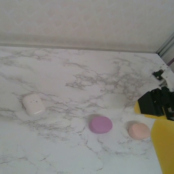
Is the breadth of the white case at [33, 105] smaller than 0.03m?
A) No B) Yes
Answer: A) No
How much distance separates the camera from the white case at [33, 105]?
A) 0.380m B) 0.607m
Answer: A) 0.380m
